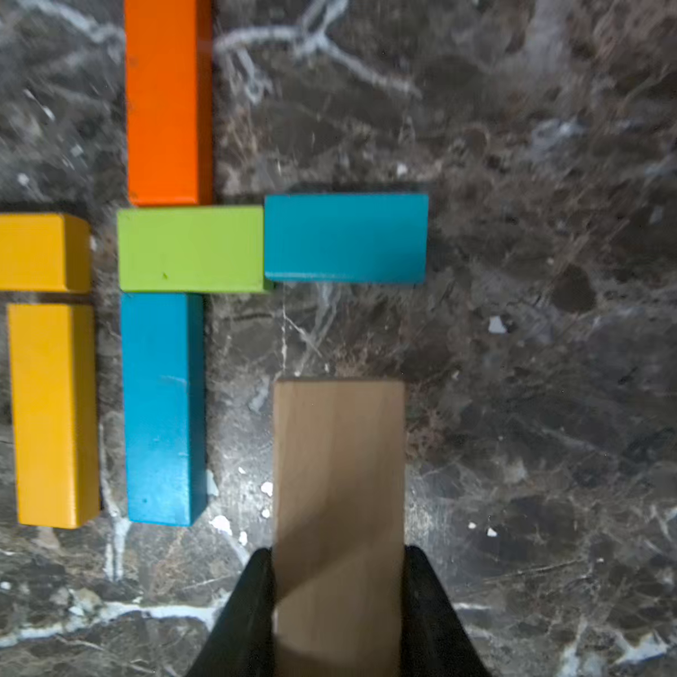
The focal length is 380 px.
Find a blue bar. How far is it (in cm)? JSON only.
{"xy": [158, 318], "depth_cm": 15.3}
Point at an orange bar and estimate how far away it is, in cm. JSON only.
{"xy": [170, 29], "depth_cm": 14.3}
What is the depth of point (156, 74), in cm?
14.5
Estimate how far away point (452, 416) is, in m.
0.15
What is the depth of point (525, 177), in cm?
14.5
